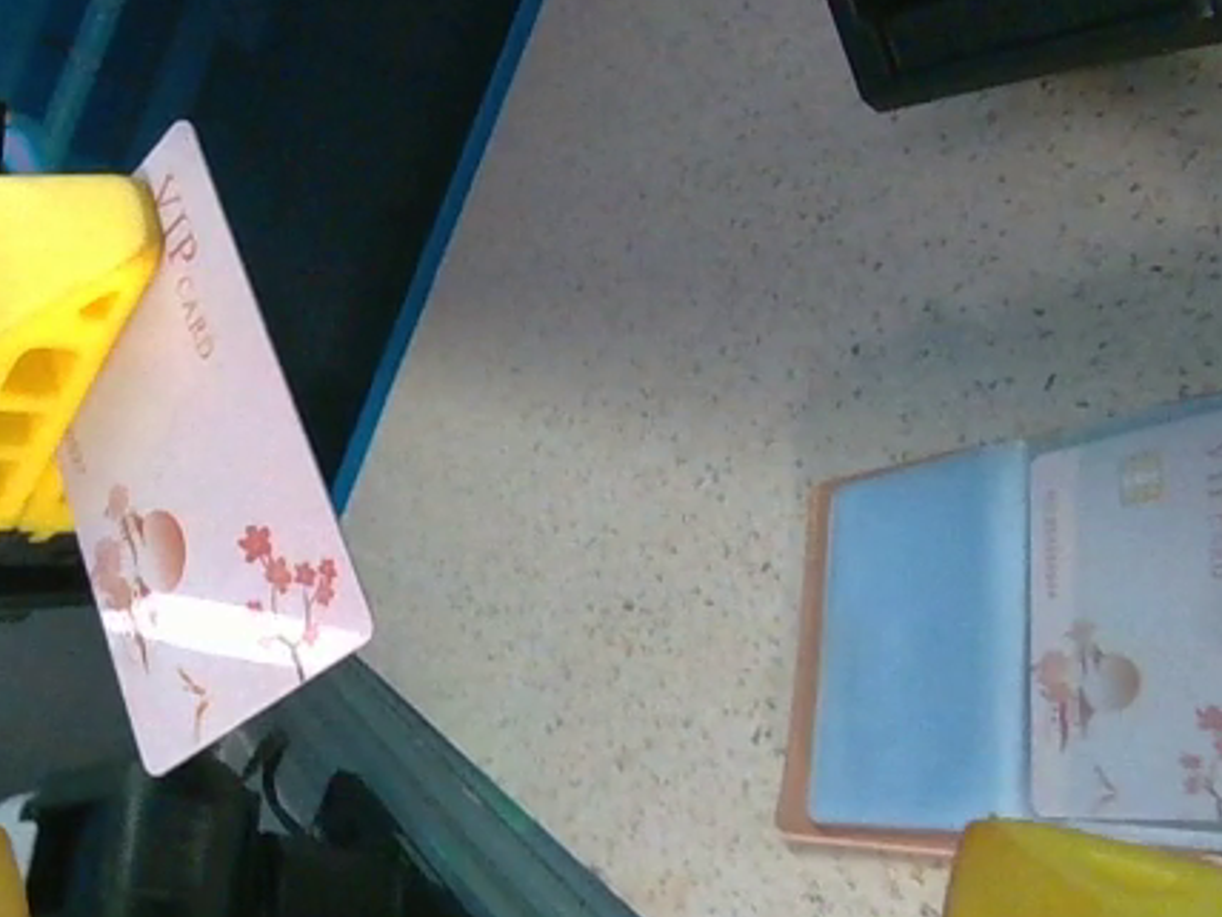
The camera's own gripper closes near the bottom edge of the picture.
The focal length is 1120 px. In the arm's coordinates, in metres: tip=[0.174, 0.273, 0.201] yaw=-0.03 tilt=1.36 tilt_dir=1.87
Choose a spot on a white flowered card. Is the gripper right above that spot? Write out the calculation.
White flowered card: pixel (221, 487)
Going straight down, the gripper lands: right of the picture
Gap right in the picture ≈ -0.041 m
Gap up in the picture ≈ 0.066 m
Picture right, in the arm's axes = (cos(yaw), sin(yaw)) = (cos(-0.03), sin(-0.03)) = (1.000, -0.030)
Picture up, in the arm's axes = (-sin(yaw), cos(yaw)) = (0.030, 1.000)
Move = gap right · picture right + gap up · picture up = -0.041 · (1.000, -0.030) + 0.066 · (0.030, 1.000) = (-0.039, 0.067) m
New position = tip + move = (0.174, 0.273) + (-0.039, 0.067) = (0.135, 0.340) m
Distance to move = √((-0.039)² + 0.067²) = 0.078 m
Lined up (within 0.02 m)? 0.078 ≥ 0.02, so no
